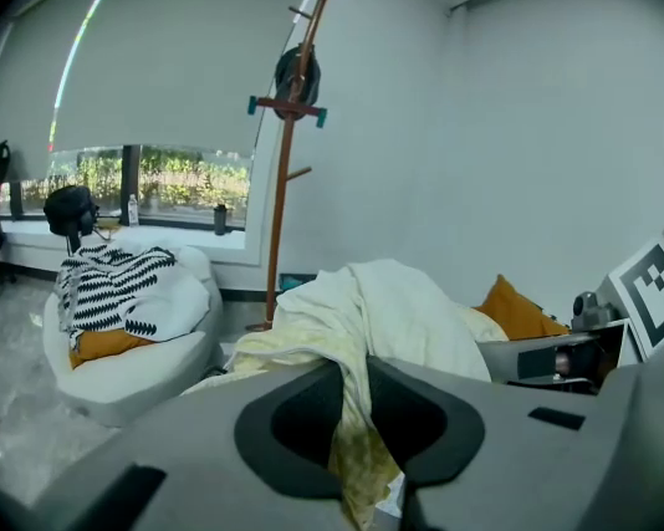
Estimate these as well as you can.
fabric position in the image: x=374, y=309
wooden coat stand in frame: Yes.
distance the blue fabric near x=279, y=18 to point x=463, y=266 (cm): Not in the image.
point x=307, y=166 camera distance (cm): 98.2
point x=220, y=289 range from camera (cm): 109.8
